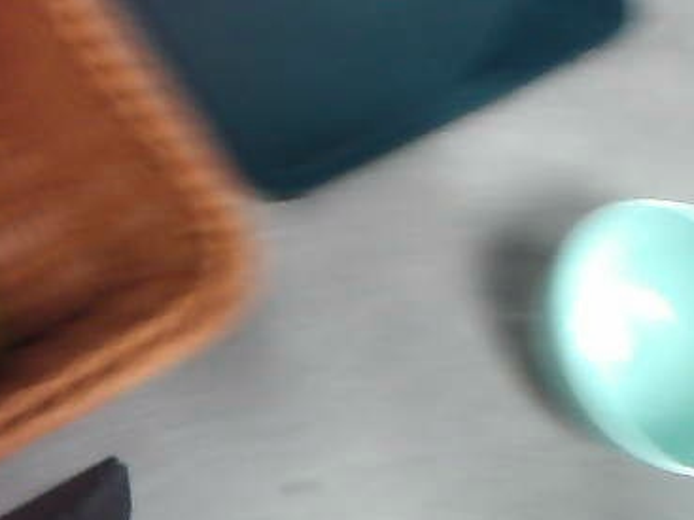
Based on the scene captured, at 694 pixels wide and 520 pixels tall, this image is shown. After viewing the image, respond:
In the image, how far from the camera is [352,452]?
0.350 meters

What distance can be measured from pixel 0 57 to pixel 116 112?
5.7 cm

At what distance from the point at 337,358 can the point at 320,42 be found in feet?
0.494

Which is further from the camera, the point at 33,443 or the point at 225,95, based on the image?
the point at 225,95

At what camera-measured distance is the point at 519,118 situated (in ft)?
1.427

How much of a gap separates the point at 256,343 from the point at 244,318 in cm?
1.1

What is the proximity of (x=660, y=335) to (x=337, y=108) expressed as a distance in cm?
19.1

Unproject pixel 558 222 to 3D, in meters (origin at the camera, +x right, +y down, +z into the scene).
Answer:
(0.106, -0.019, 0.422)

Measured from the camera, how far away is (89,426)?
12.78 inches

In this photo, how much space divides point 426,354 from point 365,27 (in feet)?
0.534

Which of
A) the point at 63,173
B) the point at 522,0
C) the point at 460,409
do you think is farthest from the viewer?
the point at 522,0

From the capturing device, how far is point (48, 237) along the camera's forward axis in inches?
13.18

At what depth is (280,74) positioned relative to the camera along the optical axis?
0.395 metres

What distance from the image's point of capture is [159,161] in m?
0.304

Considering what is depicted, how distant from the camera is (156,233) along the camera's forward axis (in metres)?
0.316

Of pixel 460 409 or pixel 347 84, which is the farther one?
pixel 347 84

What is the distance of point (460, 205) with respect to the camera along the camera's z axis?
40.6 cm

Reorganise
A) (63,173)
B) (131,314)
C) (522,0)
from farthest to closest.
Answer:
(522,0), (63,173), (131,314)

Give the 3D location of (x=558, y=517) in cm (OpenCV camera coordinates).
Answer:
(9.3, 11.3, 36.8)

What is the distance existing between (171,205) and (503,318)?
16.5 centimetres

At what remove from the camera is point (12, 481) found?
12.27 inches

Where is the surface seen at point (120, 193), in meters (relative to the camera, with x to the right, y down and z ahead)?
(-0.080, -0.024, 0.321)

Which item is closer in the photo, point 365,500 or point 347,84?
point 365,500
